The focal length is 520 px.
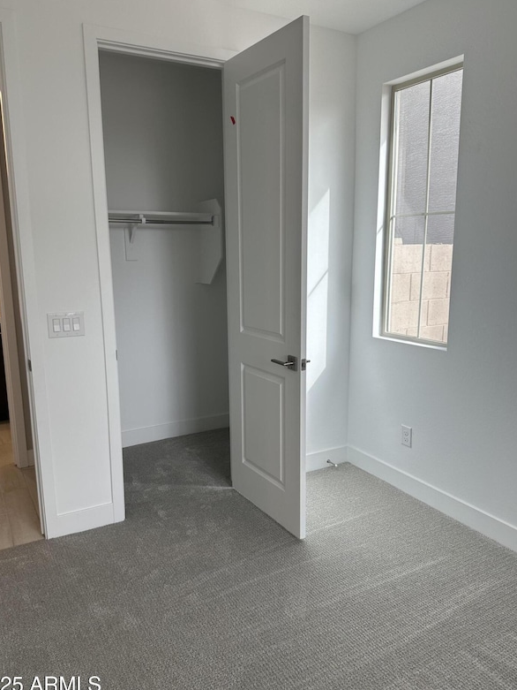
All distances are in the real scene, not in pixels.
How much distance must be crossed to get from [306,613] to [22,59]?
2552 millimetres

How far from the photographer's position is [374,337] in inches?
123

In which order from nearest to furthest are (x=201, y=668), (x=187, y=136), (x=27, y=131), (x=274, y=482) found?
1. (x=201, y=668)
2. (x=27, y=131)
3. (x=274, y=482)
4. (x=187, y=136)

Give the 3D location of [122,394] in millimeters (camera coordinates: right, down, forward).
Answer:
(-982, 356, 3770)

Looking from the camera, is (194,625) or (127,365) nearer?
(194,625)

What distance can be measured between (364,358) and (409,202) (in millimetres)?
946

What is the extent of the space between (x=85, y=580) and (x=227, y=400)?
2.10 metres

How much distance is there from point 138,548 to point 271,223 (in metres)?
1.66

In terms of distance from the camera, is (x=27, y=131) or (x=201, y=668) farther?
(x=27, y=131)

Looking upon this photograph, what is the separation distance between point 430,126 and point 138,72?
2.00 metres

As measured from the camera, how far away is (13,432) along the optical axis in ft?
11.4

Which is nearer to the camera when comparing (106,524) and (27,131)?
(27,131)

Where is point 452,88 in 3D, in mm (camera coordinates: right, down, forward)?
(959, -1267, 2591)

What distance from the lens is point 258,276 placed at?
262 cm

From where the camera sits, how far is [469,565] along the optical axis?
2.33 m

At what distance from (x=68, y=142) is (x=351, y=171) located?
1.61 metres

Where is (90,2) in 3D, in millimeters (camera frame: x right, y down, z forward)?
(-741, -1508, 2297)

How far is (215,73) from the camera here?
3714 millimetres

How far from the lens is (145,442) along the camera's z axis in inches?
153

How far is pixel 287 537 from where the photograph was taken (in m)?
2.57

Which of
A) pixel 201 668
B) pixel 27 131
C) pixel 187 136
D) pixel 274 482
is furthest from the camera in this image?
pixel 187 136

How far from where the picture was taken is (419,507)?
2.86m

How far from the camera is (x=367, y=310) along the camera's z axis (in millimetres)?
3165
